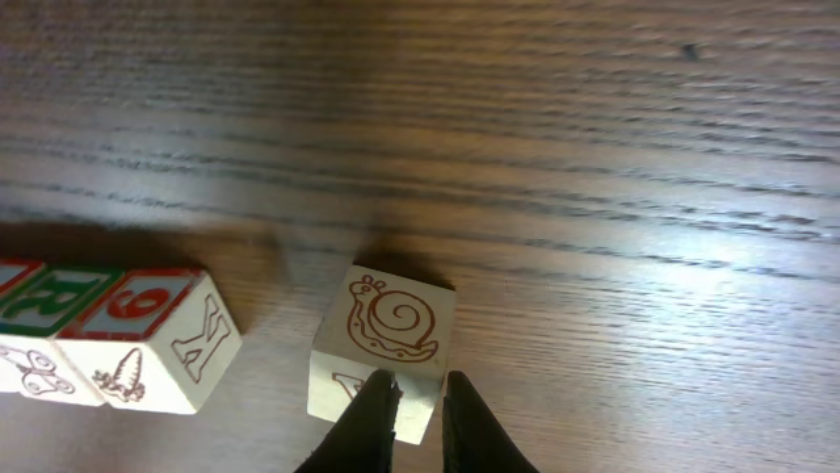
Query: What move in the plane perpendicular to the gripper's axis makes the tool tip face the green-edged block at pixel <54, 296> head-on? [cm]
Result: left by 10.5 and up by 0.4
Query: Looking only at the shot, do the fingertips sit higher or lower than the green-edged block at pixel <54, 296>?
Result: lower
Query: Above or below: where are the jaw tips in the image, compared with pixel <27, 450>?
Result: above
